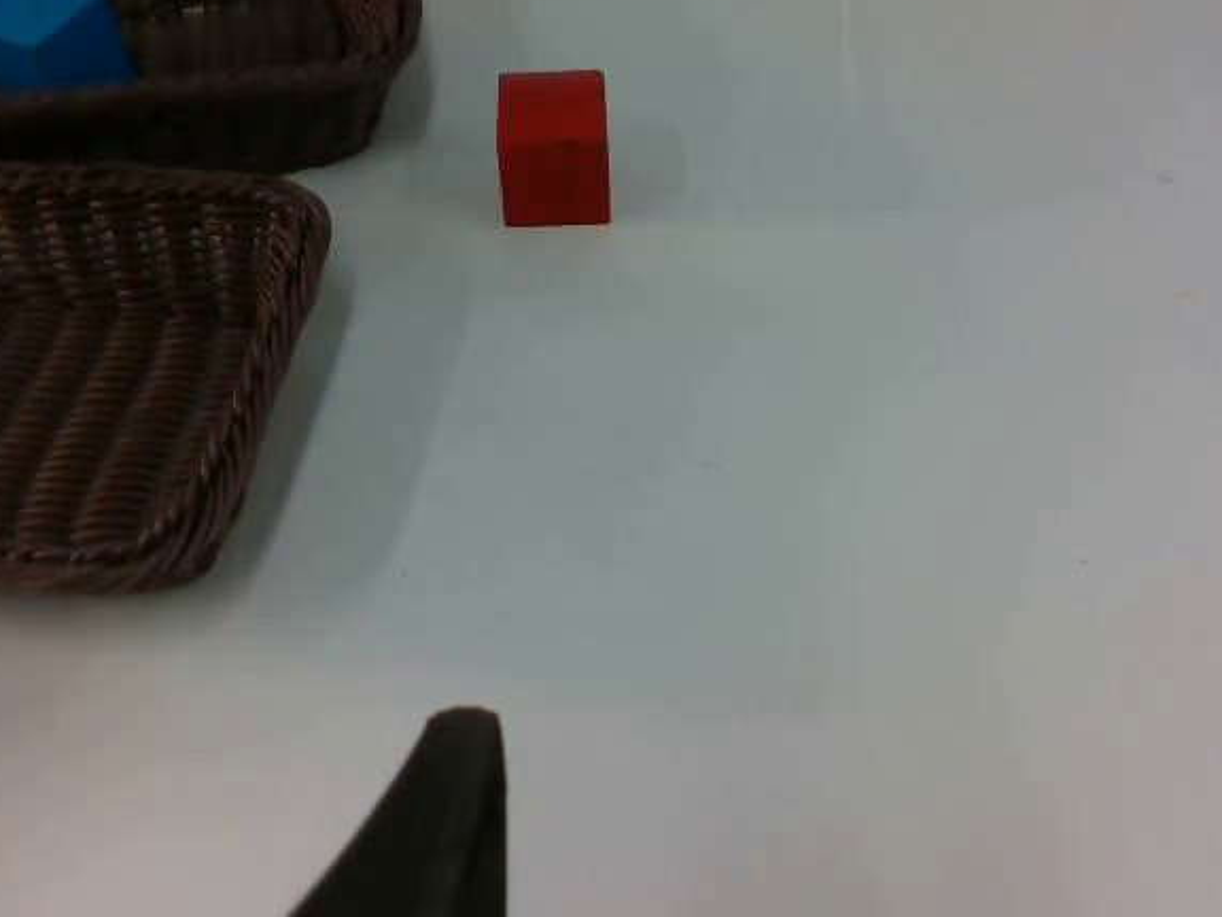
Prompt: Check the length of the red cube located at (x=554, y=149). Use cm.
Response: 7 centimetres

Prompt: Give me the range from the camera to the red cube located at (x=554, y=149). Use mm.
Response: 557 millimetres

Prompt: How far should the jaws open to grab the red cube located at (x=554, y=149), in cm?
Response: 5 centimetres

